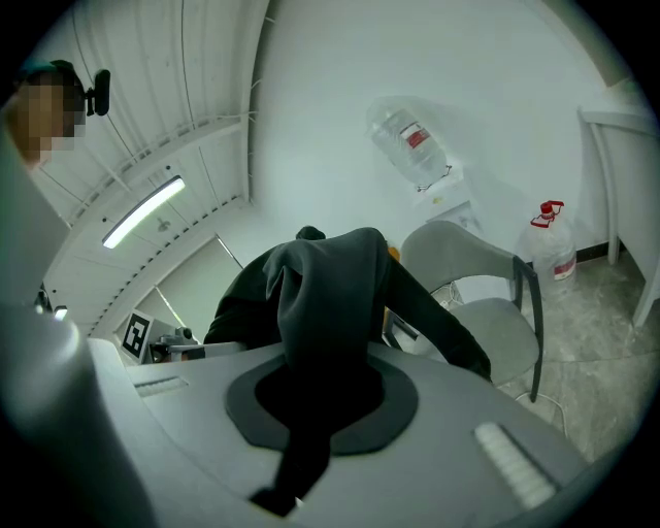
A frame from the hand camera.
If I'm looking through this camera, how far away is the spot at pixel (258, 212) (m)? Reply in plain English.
The camera is 3.46 m from the spot at pixel (258, 212).
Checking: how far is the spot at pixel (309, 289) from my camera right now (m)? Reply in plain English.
I'd say 0.08 m.
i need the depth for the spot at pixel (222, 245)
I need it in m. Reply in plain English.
It's about 3.19 m away.
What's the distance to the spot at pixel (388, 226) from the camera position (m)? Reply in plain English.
I'd say 1.32 m.
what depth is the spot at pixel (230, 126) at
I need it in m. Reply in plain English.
Looks like 1.48 m.
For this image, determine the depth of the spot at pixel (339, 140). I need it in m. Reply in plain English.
The camera is 1.11 m from the spot at pixel (339, 140).
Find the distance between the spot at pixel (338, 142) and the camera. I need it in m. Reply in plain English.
That's 1.13 m.
